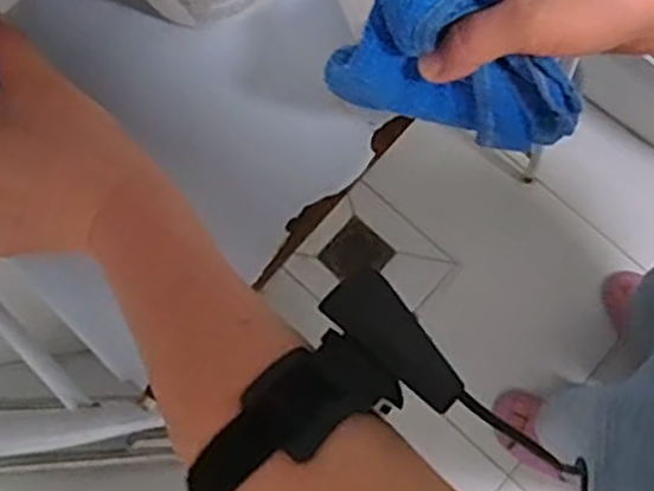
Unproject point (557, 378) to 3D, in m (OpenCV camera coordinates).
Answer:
(0.378, 0.213, 1.276)

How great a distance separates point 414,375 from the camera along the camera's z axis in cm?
33.9

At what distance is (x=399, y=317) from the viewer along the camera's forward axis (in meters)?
0.349

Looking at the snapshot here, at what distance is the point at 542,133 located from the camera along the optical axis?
36.3cm

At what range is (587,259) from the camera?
1305 millimetres

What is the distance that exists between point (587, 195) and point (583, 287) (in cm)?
15.8

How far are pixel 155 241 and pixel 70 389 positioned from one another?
0.118m

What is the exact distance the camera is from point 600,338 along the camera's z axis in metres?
1.270

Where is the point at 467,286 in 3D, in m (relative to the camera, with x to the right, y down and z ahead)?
(0.240, 0.065, 1.323)

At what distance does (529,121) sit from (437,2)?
7.5 centimetres

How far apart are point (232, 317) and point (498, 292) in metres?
1.031

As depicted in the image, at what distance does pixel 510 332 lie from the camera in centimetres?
130.0

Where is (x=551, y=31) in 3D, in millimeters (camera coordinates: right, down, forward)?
(92, -87, 308)

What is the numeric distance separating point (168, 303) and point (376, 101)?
0.444 feet

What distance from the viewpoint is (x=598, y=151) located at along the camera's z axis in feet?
4.285

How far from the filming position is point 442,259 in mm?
1334

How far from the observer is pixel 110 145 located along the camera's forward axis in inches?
14.89
